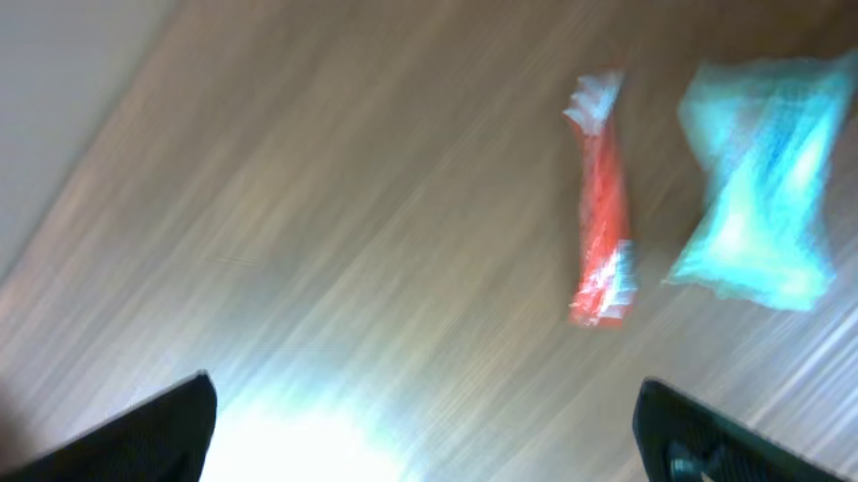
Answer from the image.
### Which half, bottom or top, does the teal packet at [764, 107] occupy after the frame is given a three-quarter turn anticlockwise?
bottom

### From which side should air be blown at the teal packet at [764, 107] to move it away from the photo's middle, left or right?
left

